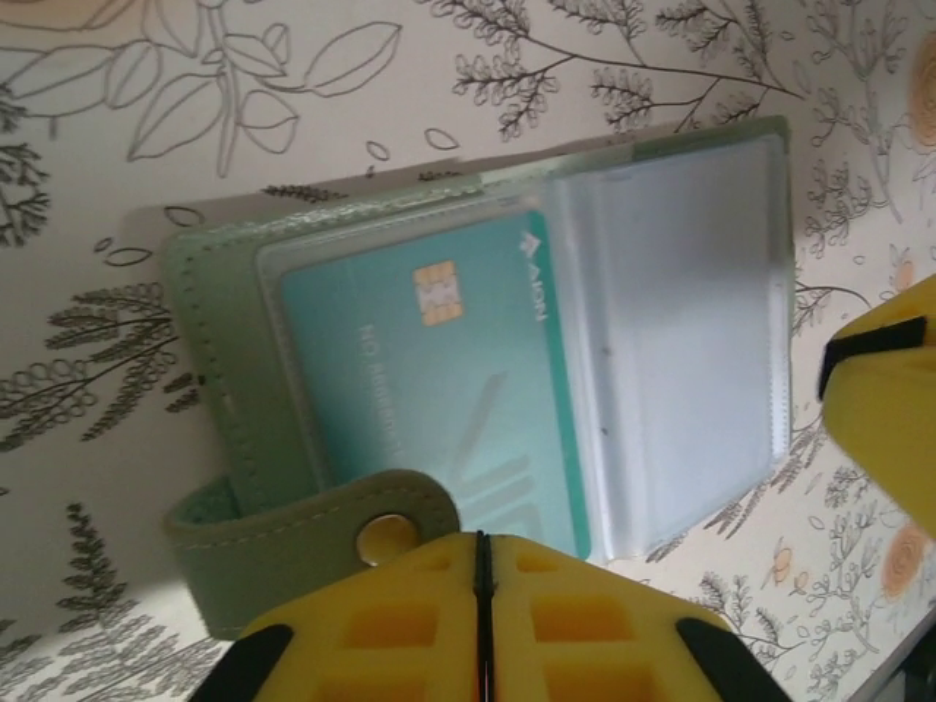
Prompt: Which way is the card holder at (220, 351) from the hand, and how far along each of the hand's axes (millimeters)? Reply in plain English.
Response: Shift 43 millimeters left, 32 millimeters up and 13 millimeters forward.

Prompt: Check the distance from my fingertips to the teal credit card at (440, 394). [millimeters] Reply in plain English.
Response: Roughly 33 millimeters.

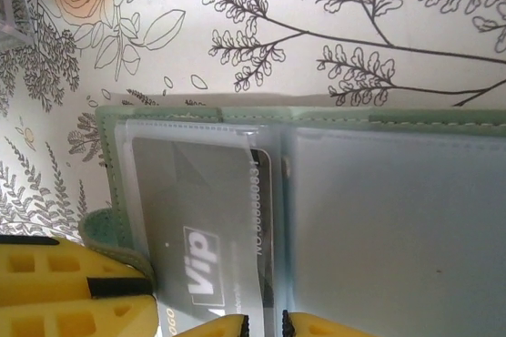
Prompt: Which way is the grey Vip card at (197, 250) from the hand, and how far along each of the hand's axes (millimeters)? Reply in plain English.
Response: Shift 22 millimeters left, 7 millimeters up and 27 millimeters forward.

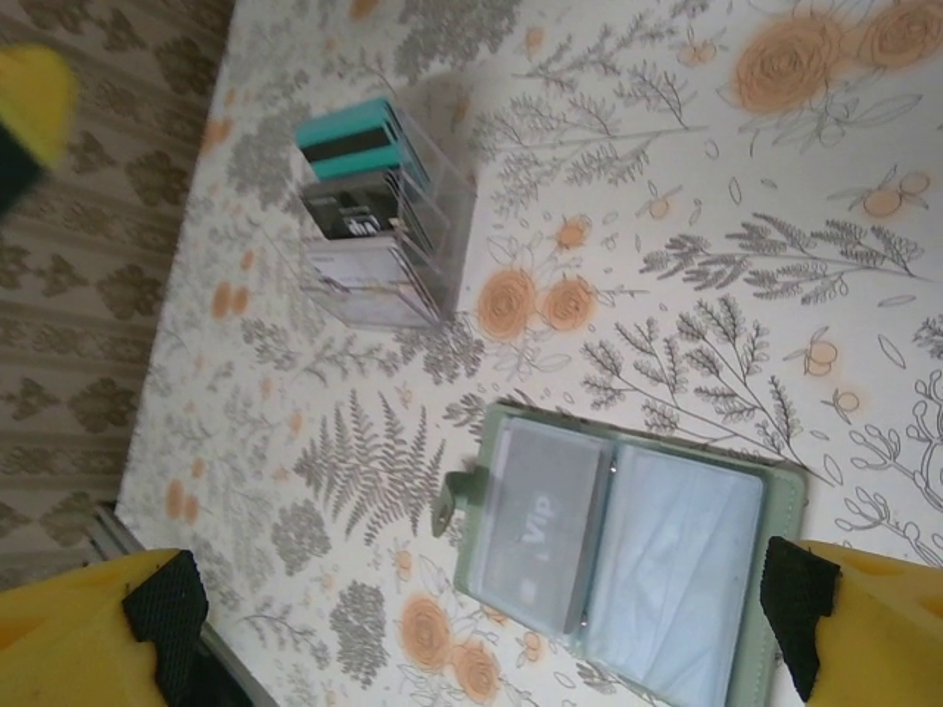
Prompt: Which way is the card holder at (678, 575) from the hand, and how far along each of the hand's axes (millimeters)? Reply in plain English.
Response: Shift 83 millimeters right, 110 millimeters down and 104 millimeters forward.

